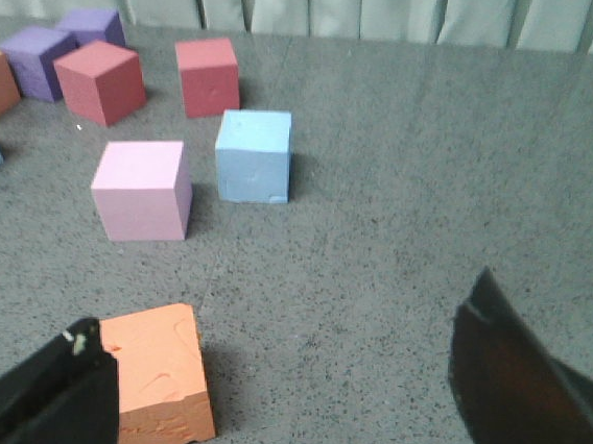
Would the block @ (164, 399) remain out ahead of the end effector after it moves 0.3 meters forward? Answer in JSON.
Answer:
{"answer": false}
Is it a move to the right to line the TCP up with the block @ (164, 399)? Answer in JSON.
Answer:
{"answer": false}
